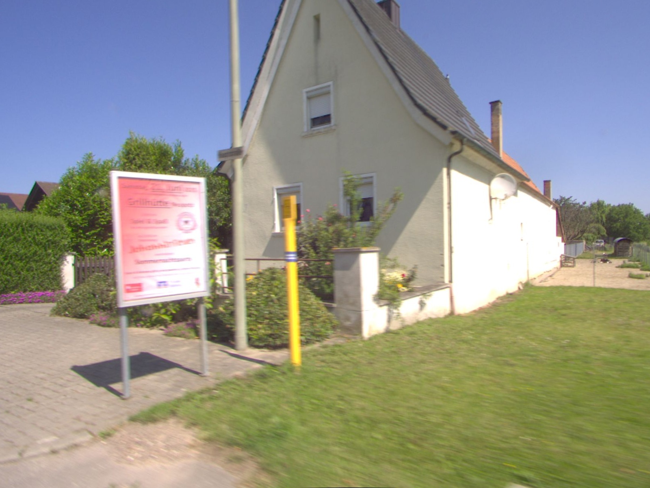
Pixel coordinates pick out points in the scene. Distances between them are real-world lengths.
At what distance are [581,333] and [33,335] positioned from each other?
995cm

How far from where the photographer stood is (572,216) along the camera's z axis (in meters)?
60.6

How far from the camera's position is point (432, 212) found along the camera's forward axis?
32.4 feet

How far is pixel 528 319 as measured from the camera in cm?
889

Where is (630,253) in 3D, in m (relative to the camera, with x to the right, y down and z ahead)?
(35.25, 1.10, 43.91)

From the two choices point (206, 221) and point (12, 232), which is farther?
point (12, 232)

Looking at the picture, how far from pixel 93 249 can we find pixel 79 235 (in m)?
0.64

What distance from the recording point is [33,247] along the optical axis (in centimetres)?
1221

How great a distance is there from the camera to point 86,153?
52.9 ft

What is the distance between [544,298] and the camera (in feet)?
42.6

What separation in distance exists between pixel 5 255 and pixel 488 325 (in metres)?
12.5

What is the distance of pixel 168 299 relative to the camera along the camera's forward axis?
4273 mm

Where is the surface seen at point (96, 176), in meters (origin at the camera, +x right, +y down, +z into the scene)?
(-8.60, -2.44, 15.70)

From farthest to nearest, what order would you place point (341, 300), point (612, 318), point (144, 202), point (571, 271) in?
point (571, 271)
point (612, 318)
point (341, 300)
point (144, 202)

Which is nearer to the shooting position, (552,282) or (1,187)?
(552,282)

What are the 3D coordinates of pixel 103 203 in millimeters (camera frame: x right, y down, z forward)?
(-8058, -1394, 15138)

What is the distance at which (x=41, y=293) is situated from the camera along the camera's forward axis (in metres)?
12.2

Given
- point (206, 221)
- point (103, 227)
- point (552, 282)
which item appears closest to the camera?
point (206, 221)

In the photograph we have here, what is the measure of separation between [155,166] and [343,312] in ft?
44.5

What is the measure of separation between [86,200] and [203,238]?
12.8 metres

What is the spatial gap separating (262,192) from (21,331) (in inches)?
296

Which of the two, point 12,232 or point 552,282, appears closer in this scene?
point 12,232

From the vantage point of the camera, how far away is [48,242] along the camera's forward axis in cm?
1256
